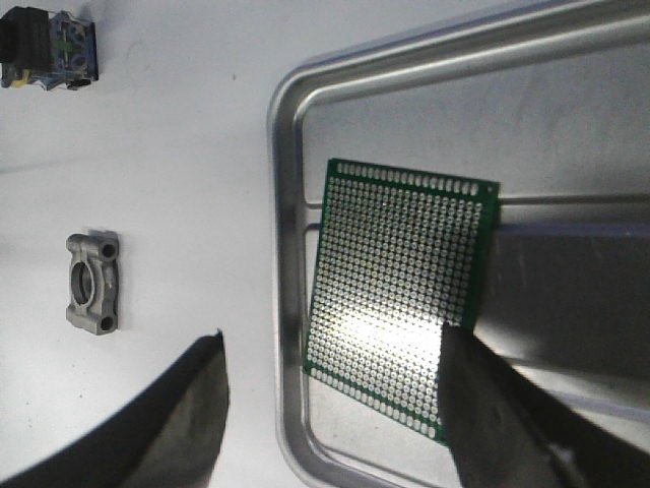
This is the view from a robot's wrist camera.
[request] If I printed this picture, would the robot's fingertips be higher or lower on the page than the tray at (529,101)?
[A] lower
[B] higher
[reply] [A]
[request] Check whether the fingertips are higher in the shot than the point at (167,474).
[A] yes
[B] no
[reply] [A]
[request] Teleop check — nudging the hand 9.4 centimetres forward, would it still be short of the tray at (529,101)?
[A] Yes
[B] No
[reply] [B]
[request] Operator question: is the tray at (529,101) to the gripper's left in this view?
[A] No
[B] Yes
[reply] [A]
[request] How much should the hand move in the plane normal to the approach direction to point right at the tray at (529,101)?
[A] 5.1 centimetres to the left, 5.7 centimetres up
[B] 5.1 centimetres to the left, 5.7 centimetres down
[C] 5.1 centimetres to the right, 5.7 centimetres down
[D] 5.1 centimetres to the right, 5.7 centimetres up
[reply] [D]
